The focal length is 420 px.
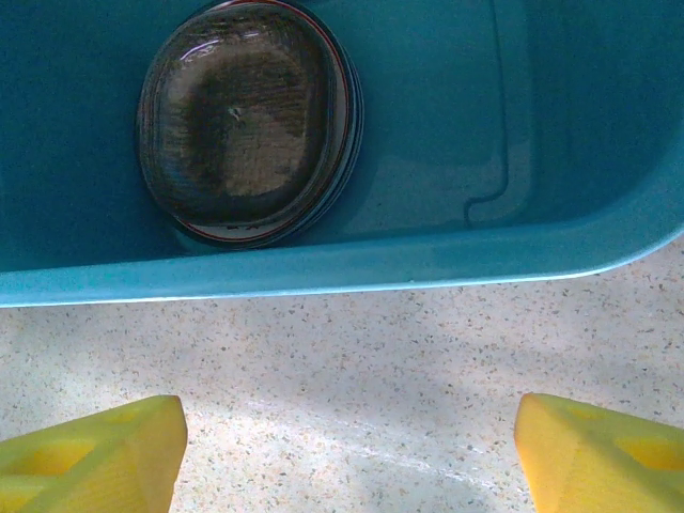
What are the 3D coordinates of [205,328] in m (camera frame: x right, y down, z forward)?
(-0.116, 0.057, 0.351)

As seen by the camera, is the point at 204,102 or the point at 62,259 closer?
the point at 62,259

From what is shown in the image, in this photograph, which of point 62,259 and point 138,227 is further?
point 138,227

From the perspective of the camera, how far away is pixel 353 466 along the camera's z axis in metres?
0.312

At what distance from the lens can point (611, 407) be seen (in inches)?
10.20

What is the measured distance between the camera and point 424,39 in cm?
28.7

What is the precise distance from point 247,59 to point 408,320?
213mm

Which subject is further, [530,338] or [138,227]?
[138,227]

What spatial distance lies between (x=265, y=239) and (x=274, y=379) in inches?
4.63

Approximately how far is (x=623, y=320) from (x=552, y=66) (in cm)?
16.4

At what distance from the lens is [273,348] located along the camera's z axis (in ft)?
1.088

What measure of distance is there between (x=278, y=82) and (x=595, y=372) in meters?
0.279

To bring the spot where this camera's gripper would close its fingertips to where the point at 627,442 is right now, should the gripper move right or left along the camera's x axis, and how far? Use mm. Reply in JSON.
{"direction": "right", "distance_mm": 47}

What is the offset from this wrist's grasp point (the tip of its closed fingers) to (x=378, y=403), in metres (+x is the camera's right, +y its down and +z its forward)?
(0.024, 0.070, 0.212)

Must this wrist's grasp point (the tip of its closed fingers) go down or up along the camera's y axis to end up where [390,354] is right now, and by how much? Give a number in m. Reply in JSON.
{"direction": "down", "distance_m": 0.033}

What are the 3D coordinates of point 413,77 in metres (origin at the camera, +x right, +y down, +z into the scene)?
(0.048, -0.128, 0.290)

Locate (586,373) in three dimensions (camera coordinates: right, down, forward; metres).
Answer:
(0.154, 0.072, 0.263)

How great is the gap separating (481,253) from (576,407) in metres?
0.041

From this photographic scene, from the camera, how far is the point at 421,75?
0.289 meters

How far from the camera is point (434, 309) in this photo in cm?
29.1

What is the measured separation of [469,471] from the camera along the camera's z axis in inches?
11.26

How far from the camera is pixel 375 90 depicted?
0.299 m

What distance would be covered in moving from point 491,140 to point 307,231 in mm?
141

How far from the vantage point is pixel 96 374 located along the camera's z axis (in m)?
0.391

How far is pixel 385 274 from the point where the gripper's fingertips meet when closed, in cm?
4.0
